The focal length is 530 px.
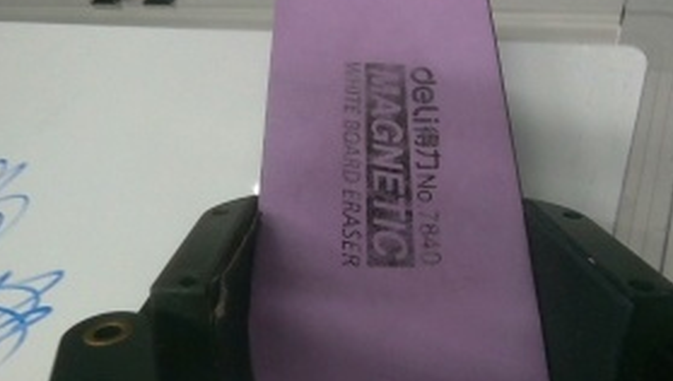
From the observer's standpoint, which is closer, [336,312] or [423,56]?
[336,312]

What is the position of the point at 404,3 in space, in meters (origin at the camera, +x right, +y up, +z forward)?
(0.015, 0.040, 0.115)

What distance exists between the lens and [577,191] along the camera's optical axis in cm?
12.9

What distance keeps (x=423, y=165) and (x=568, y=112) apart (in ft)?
0.22

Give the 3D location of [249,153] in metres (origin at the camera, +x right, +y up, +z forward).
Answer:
(-0.028, 0.012, 0.172)

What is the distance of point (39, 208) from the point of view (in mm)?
195

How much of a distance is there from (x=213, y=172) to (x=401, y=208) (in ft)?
0.33

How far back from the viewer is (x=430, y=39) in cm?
10.7

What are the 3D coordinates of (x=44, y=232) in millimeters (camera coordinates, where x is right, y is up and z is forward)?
(-105, -15, 188)

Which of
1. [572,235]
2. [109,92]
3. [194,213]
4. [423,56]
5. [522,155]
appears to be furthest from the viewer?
[109,92]

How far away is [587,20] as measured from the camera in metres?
0.15

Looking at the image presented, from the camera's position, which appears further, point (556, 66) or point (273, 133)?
point (556, 66)

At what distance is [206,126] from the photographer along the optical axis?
0.606 feet

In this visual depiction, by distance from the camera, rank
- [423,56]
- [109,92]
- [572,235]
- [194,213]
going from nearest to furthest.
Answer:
[572,235] < [423,56] < [194,213] < [109,92]

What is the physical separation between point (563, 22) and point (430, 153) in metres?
0.09

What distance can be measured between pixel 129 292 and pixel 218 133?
60 millimetres

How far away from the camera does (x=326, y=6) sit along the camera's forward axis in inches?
4.55

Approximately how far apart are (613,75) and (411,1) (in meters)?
0.06

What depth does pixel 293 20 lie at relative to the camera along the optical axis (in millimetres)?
113

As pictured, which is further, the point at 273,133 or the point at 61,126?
the point at 61,126

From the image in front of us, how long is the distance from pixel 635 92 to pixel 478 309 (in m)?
0.09

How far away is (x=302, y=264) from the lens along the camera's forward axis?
0.280 ft

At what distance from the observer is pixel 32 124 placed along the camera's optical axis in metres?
0.22
